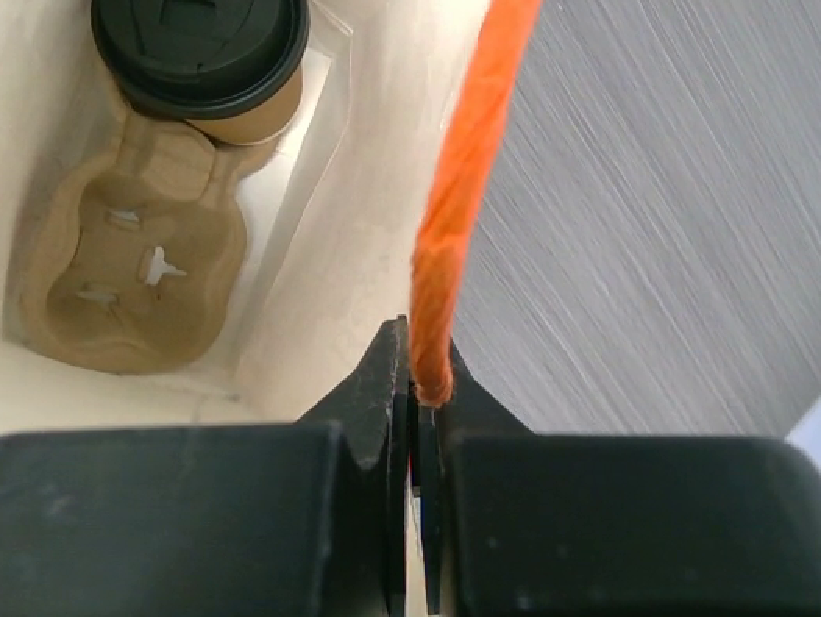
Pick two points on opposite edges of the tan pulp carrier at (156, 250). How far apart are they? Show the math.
Real size ≈ 9.5 cm
Endpoints: (41, 218), (238, 273)
Size in pixels = √((238 − 41)² + (273 − 218)²) = 205 px
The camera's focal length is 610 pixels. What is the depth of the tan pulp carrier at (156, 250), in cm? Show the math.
Depth = focal length × real size ÷ size in pixels = 610 × 9.5 ÷ 205 = 28.3 cm
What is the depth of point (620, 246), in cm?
47.4
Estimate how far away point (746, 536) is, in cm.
3.1
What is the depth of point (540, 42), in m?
0.443
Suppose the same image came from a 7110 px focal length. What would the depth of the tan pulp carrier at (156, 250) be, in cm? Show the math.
Depth = focal length × real size ÷ size in pixels = 7110 × 9.5 ÷ 205 = 329.5 cm
